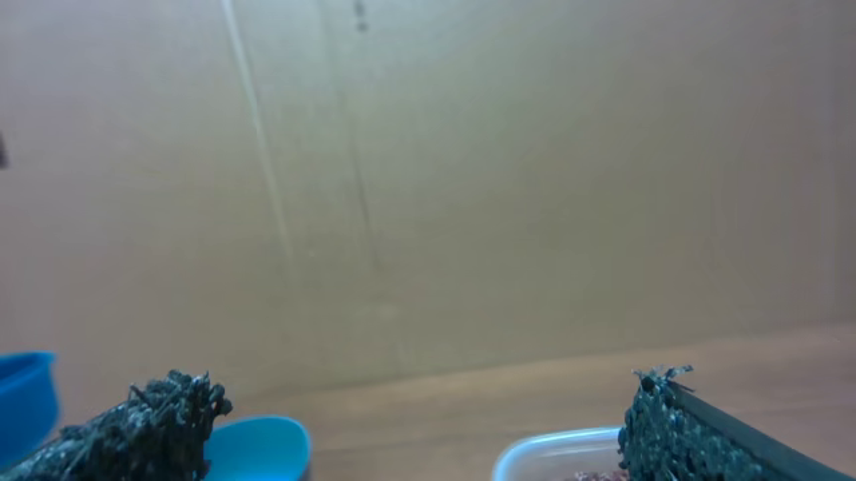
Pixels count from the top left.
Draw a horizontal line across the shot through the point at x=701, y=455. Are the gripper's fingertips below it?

nope

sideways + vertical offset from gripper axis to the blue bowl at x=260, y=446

left: 15.9 cm; down: 28.2 cm

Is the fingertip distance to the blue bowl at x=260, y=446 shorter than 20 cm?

nope

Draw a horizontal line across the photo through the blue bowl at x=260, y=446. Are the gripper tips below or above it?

above

